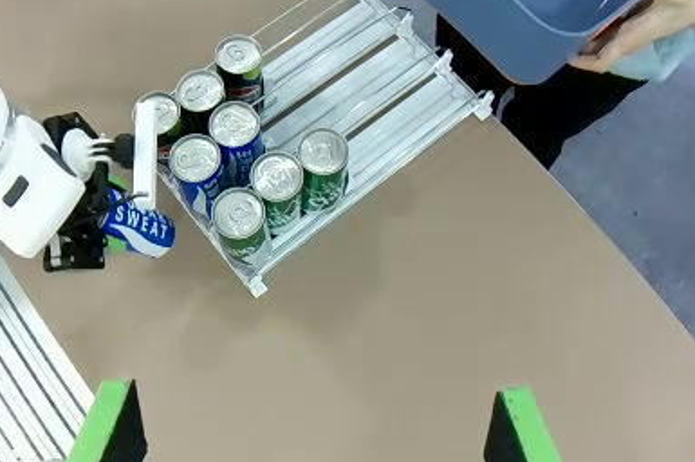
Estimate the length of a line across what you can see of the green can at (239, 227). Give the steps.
Physical size ~ 4.6 cm
Opposite edges: (216, 231), (264, 223)
Size in pixels = sqrt((264 - 216)**2 + (231 - 223)**2) = 49 px
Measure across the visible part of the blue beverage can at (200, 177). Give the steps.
Physical size ~ 4.6 cm
Opposite edges: (177, 181), (224, 174)
Size in pixels = sqrt((224 - 177)**2 + (181 - 174)**2) = 48 px
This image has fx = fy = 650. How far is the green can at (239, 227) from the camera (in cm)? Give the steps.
Distance = focal length * physical size / size in pixels = 650 * 4.6 / 49 = 61.0 cm
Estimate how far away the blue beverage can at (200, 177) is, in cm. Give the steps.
Distance = focal length * physical size / size in pixels = 650 * 4.6 / 48 = 62.3 cm
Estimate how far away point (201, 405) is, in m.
0.698
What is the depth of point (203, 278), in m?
0.741
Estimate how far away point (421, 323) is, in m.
0.722
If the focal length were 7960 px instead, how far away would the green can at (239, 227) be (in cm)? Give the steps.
Distance = focal length * physical size / size in pixels = 7960 * 4.6 / 49 = 747.3 cm
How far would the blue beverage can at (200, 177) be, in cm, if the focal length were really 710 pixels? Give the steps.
Distance = focal length * physical size / size in pixels = 710 * 4.6 / 48 = 68.0 cm
